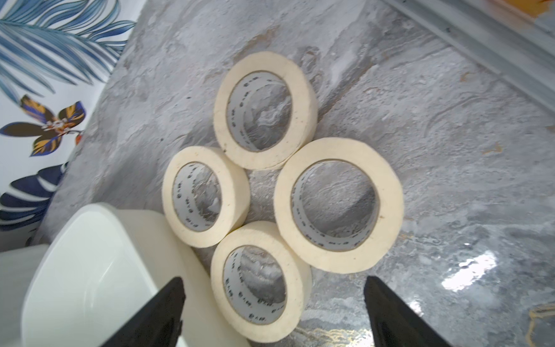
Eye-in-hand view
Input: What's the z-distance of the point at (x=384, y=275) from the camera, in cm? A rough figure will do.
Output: I'd estimate 22 centimetres.
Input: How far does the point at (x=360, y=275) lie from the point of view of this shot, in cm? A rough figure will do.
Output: Roughly 23 centimetres from the viewpoint.
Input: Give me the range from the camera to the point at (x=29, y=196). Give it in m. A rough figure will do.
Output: That's 0.47 metres.
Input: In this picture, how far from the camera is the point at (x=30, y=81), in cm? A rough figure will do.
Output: The depth is 34 centimetres.
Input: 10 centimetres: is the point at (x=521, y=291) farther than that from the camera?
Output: Yes.
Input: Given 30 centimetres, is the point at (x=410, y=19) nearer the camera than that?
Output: Yes.
